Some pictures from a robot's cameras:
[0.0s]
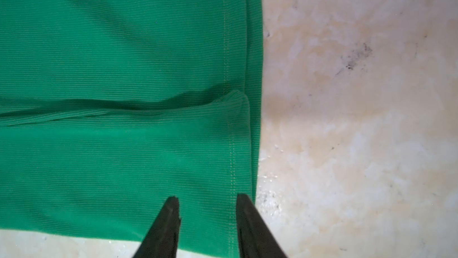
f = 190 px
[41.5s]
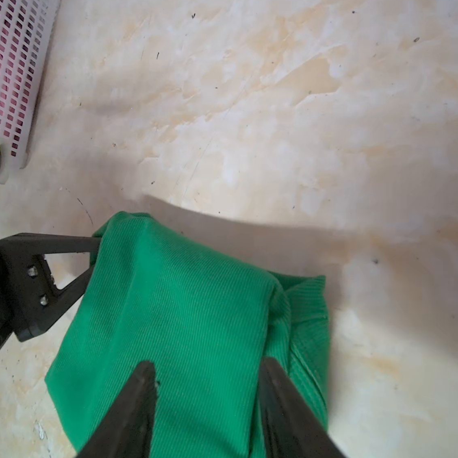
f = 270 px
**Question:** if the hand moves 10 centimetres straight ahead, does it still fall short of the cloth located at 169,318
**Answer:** No.

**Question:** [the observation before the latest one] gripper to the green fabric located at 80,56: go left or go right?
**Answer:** left

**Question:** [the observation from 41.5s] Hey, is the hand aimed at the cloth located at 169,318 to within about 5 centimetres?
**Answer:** Yes.

